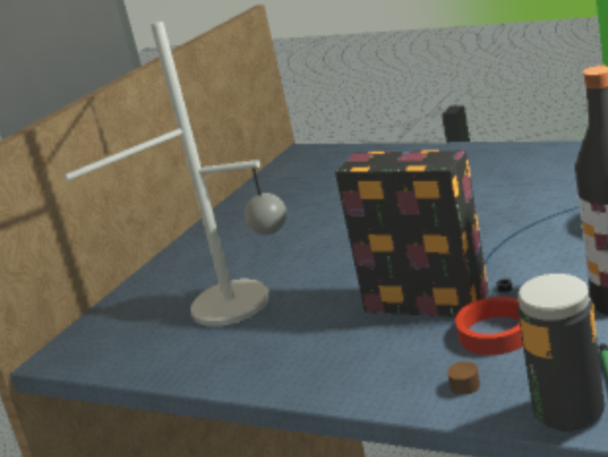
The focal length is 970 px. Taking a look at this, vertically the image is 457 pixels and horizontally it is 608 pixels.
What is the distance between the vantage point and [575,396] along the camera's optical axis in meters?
0.980

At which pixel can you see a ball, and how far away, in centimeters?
(264, 213), 129.5 centimeters

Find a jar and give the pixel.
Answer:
(561, 351)

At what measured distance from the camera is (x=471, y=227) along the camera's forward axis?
122.0cm

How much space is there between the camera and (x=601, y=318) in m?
1.173

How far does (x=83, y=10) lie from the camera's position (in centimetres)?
245.6

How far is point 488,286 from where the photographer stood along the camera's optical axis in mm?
1299

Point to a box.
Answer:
(414, 231)

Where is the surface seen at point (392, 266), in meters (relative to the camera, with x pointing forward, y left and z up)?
(1.255, -0.114, -0.049)

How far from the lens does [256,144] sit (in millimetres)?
1868

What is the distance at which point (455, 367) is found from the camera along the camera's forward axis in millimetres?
1113

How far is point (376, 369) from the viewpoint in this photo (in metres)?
1.183
